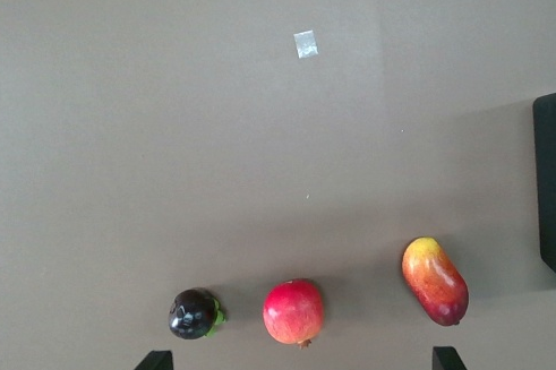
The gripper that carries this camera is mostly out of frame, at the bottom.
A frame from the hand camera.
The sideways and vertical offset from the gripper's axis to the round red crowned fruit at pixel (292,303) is 40 mm to the left and 106 mm down.
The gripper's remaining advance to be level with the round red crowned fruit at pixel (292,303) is 364 mm.
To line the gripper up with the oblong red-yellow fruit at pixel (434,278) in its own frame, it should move 135 mm to the right and 78 mm down.
